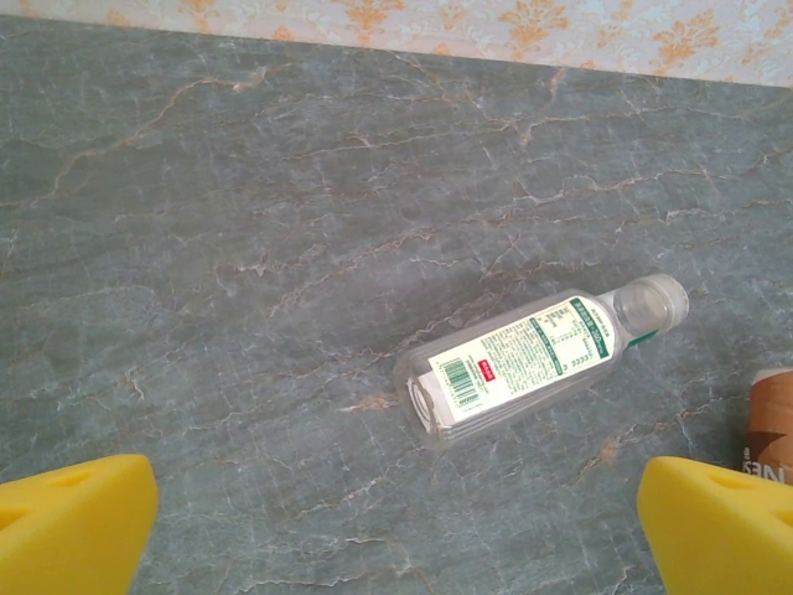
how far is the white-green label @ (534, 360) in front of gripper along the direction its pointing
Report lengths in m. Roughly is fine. approximately 0.17 m
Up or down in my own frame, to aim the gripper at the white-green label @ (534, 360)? down
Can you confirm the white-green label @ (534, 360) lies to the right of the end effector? yes
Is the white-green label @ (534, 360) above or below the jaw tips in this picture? above
